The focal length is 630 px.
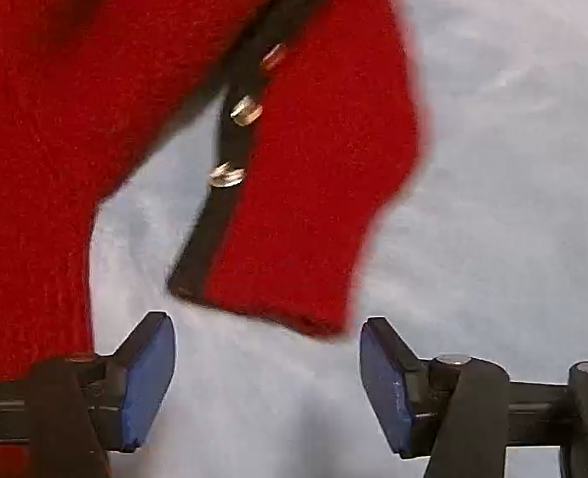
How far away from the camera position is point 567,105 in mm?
359

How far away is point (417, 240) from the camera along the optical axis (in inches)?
11.20

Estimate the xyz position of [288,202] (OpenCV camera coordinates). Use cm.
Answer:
(-0.2, -1.5, 25.9)

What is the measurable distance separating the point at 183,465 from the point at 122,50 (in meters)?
0.182

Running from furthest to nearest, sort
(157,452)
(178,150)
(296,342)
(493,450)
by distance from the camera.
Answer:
(178,150)
(296,342)
(157,452)
(493,450)

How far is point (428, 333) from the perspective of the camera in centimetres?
25.8

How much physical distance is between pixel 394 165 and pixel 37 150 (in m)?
0.158

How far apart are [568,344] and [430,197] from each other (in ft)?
0.317

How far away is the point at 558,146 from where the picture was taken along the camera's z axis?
1.102ft

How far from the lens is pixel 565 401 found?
0.089 metres

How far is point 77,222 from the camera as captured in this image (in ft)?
0.786

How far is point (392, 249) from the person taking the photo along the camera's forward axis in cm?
28.0

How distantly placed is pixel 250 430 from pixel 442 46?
0.864ft

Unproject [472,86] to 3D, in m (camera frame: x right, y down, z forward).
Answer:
(0.106, -0.088, 0.353)

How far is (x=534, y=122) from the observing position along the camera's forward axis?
345 mm

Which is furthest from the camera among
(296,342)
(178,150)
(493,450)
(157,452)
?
(178,150)

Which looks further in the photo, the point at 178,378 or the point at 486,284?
the point at 486,284

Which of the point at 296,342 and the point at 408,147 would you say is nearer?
the point at 296,342

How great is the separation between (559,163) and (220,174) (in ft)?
0.632

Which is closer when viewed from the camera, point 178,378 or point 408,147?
point 178,378

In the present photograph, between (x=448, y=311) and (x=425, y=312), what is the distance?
0.010m

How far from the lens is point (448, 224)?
0.292 meters

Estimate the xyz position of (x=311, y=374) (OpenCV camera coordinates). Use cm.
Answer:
(0.7, 5.3, 24.1)
